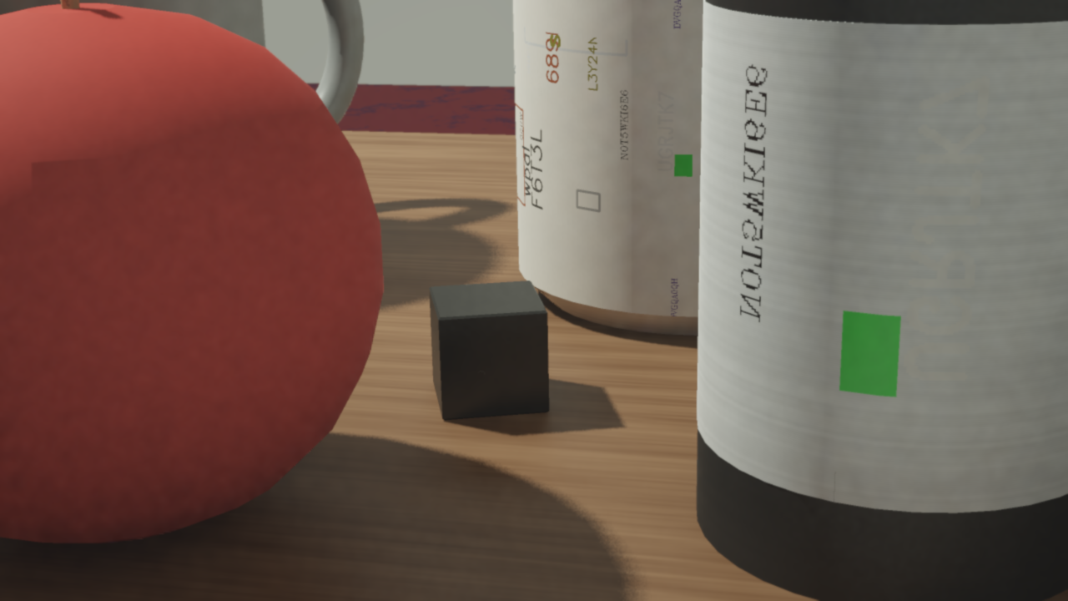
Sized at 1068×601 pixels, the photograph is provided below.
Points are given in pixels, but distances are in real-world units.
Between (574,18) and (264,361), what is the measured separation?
4.82 inches

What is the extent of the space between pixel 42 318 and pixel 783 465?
0.10m

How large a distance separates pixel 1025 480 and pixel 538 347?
0.10 meters

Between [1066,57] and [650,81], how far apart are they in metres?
0.12

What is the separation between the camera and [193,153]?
186 mm

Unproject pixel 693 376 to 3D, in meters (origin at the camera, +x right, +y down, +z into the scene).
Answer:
(0.030, 0.015, 0.279)

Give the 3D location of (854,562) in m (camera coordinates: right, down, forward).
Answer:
(0.042, 0.035, 0.194)

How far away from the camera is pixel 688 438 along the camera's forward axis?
0.824 feet

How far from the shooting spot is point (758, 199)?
0.19m

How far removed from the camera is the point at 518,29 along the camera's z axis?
307 millimetres

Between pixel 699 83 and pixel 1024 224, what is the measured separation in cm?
11.1

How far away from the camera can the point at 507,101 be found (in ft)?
14.46

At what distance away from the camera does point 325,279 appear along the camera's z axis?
198mm

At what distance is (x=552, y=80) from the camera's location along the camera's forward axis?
29.6cm

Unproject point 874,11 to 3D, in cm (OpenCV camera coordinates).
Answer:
(4.0, -3.4, 17.2)

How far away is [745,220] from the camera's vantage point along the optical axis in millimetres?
192

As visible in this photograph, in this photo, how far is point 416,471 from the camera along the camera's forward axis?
24.0 cm

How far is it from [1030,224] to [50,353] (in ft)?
0.39
